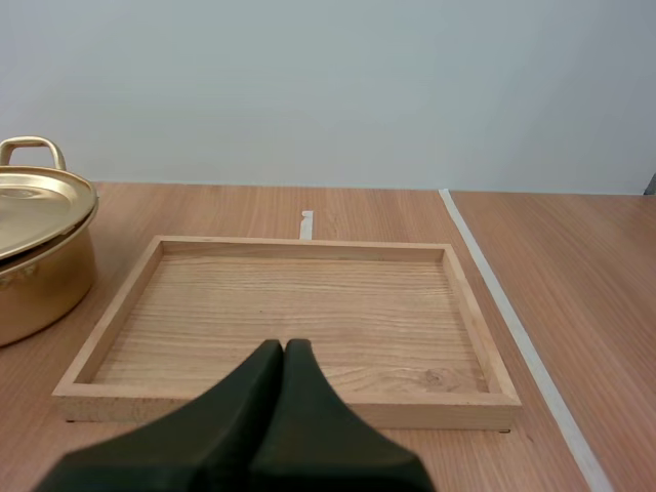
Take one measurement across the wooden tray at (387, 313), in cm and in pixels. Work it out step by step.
Physical span ~ 25.7 cm
Edge pixels: (96, 327), (490, 336)
Span in pixels = sqrt((490 - 96)**2 + (336 - 327)**2) = 394 px
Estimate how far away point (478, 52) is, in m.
0.394
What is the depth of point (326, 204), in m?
0.446
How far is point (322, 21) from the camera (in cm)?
37.7
